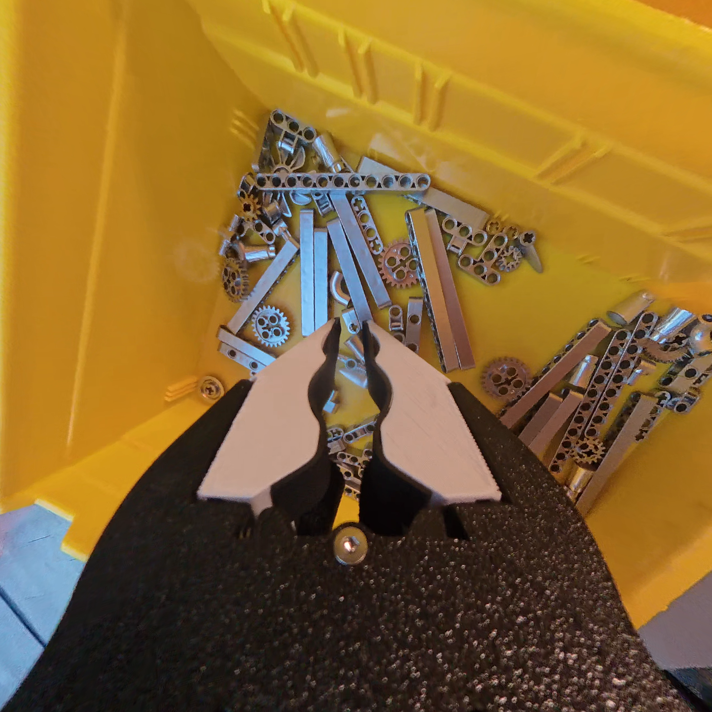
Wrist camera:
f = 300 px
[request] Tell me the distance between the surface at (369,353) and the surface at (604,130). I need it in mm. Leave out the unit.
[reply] 94
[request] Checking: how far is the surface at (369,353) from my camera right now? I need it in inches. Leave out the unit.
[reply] 5.0
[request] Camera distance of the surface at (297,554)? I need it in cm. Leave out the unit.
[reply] 5.1
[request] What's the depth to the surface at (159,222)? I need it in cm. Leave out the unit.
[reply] 12.9
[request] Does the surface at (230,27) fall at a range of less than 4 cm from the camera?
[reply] no
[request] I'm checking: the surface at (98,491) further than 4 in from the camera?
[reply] yes
